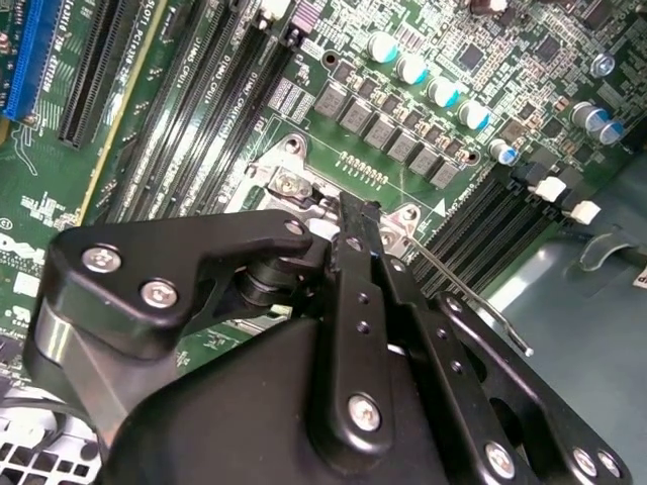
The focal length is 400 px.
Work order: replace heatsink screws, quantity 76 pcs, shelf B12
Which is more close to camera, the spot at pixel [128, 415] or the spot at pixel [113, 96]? The spot at pixel [128, 415], I think.
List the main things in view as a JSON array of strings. ["robot gripper", "circuit board", "memory slots", "capacitors", "processor socket", "screws", "metal lever"]
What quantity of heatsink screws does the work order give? 76 pcs
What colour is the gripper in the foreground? Black
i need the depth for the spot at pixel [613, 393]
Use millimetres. 133 mm, roughly.
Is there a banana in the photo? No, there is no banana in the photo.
